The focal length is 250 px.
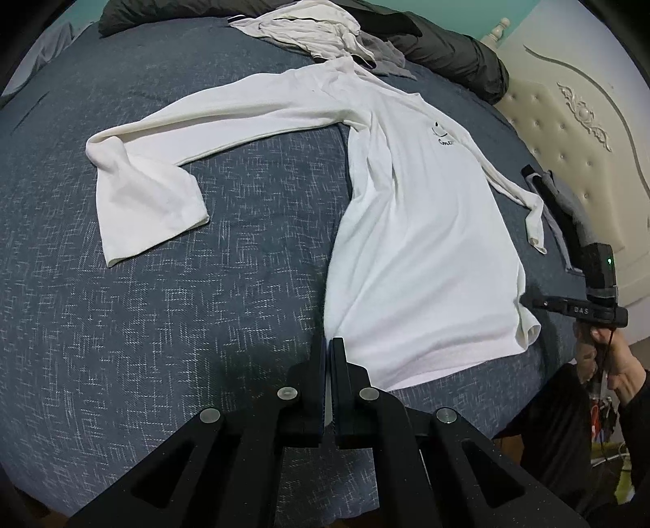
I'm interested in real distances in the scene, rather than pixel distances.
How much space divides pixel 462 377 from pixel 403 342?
0.09 metres

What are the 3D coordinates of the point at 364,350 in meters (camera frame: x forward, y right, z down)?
(0.193, 0.032, 0.059)

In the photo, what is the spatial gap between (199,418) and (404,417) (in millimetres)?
63

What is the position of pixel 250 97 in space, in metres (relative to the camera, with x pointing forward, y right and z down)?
(0.274, -0.103, -0.251)

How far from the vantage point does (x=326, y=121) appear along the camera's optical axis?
302 millimetres

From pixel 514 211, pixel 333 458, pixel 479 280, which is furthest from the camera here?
pixel 514 211

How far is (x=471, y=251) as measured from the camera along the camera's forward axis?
0.30 meters

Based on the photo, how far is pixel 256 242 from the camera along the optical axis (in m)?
0.21

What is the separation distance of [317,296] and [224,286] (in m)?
0.07

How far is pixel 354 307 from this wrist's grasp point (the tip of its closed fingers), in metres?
0.08

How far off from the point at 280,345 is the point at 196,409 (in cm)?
8.1

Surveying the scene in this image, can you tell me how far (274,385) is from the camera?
16.9 cm

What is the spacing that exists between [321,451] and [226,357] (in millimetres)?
100

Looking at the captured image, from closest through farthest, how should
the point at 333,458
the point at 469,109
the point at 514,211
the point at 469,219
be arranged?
the point at 333,458
the point at 469,219
the point at 514,211
the point at 469,109

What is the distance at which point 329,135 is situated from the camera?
29.7 cm

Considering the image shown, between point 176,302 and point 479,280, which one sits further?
point 479,280

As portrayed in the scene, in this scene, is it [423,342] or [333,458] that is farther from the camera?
[423,342]

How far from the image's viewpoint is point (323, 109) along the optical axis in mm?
300

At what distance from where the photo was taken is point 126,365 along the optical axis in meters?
0.14

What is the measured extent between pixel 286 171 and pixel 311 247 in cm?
9.5

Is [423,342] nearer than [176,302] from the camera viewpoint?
No

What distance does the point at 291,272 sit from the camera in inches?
8.18

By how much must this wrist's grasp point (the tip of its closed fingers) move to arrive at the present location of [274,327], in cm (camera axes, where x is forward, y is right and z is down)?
(5.5, -3.8, 0.3)

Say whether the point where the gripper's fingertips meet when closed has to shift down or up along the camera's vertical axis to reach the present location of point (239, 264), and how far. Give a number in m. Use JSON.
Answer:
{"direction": "up", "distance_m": 0.045}

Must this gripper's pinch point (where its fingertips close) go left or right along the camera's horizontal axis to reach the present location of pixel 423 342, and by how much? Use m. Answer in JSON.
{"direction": "right", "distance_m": 0.091}

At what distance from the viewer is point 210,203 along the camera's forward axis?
0.21m

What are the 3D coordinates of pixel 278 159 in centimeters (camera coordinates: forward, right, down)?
(25.3, -5.1, -12.9)
